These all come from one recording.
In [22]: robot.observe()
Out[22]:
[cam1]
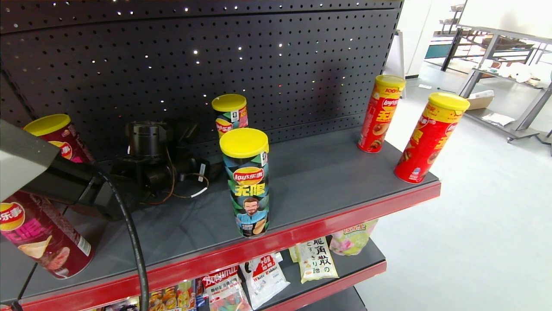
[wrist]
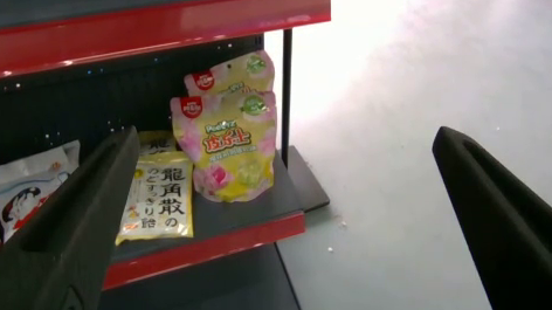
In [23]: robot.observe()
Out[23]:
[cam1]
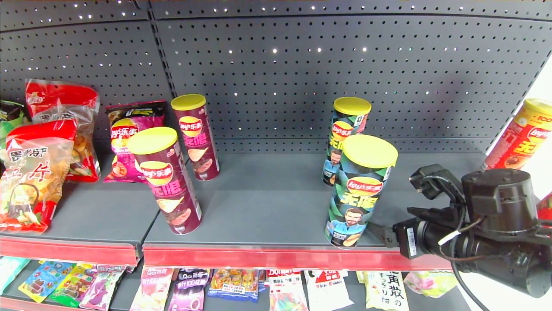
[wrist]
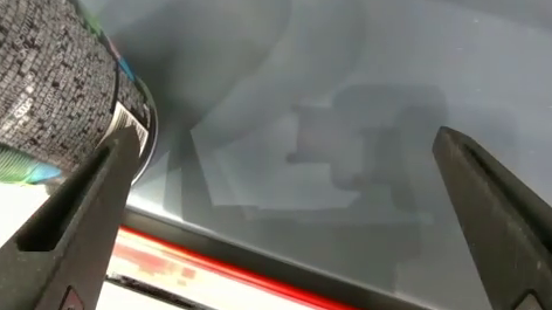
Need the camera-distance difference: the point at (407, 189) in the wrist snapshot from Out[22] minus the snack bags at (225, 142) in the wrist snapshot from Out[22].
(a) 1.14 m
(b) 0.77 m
(b)
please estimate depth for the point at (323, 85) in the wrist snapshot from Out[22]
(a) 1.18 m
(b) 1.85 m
(b)
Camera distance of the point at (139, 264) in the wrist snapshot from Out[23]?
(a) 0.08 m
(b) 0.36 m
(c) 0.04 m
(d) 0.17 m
(d)
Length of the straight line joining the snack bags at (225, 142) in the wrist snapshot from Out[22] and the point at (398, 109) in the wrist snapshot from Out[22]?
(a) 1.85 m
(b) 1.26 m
(b)
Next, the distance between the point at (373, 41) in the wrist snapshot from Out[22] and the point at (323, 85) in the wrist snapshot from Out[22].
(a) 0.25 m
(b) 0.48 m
(b)
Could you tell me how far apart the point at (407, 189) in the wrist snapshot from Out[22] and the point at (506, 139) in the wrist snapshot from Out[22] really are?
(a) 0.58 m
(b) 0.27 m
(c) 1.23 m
(a)
